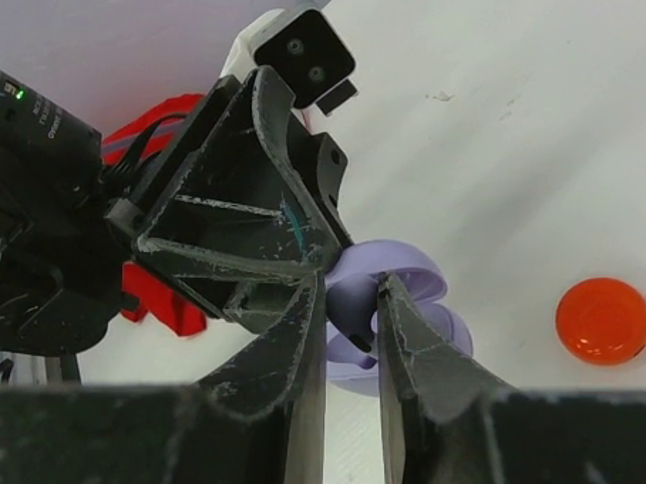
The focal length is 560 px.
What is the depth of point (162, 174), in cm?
22.6
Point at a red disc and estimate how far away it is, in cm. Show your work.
Location: (604, 319)
Edge pixels: (603, 278), (603, 365)
Apparent size = 365 - 278 = 87 px
Actual size: about 4.8 cm
Distance from the camera = focal length * actual size / apparent size = 560 * 4.8 / 87 = 30.9 cm
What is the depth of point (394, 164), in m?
0.468
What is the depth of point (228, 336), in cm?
46.5
